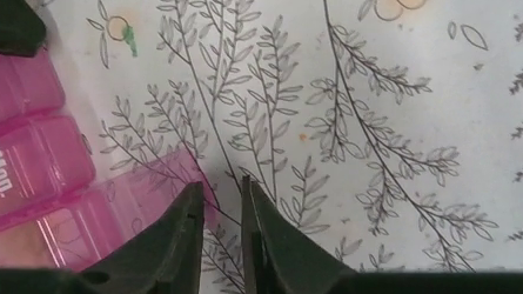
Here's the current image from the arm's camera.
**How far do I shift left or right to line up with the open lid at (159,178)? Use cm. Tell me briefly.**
About 2.2 cm to the left, I think.

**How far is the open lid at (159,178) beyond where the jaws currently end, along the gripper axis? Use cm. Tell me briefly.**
Estimated 0.9 cm.

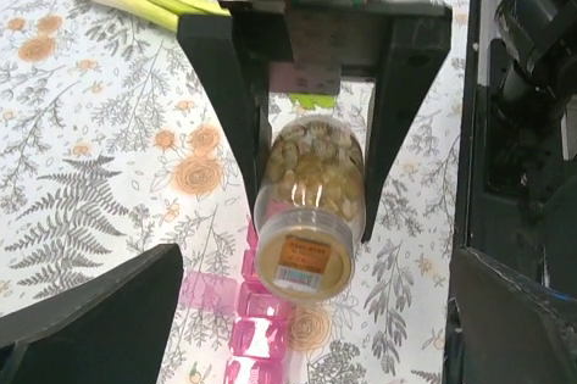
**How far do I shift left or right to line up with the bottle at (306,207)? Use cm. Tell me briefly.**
About 0.5 cm to the left, I think.

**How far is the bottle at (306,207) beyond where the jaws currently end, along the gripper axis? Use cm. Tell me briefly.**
Estimated 4.1 cm.

